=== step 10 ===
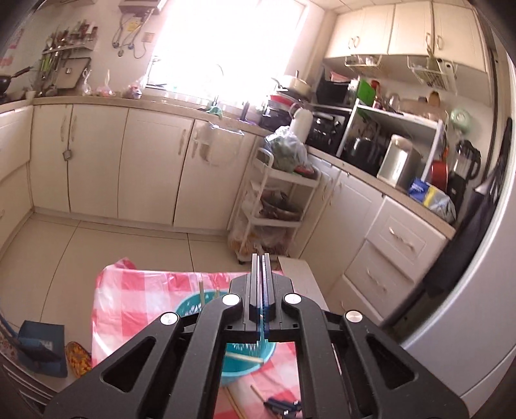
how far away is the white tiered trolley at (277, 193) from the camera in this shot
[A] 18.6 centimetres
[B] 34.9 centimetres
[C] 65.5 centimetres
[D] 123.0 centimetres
D
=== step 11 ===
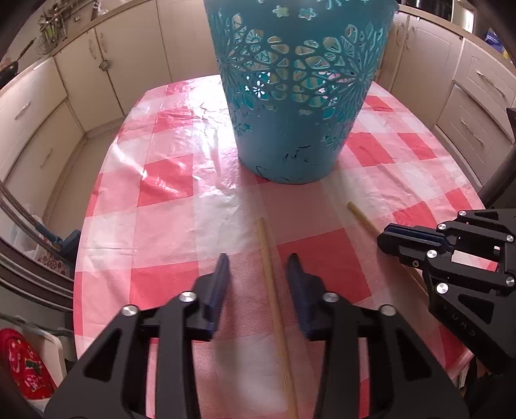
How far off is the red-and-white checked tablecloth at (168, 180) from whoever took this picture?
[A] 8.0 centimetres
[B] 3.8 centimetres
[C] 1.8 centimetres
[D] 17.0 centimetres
D
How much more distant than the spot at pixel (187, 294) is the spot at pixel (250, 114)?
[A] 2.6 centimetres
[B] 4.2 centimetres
B
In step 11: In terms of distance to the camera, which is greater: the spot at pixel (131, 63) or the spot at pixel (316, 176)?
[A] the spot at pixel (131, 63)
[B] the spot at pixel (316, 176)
A
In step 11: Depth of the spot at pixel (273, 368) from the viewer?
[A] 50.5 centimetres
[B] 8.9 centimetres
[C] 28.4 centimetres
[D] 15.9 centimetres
B
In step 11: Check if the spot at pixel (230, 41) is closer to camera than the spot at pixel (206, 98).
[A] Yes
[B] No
A
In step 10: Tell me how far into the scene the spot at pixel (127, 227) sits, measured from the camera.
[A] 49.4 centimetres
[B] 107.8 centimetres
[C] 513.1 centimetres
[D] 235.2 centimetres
B
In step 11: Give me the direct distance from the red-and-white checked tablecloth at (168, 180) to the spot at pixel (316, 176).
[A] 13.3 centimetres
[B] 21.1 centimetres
A
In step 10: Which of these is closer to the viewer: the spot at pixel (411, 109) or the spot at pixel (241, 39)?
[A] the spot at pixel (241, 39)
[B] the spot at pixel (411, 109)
B
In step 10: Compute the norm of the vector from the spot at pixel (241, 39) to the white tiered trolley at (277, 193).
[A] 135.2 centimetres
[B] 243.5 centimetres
A
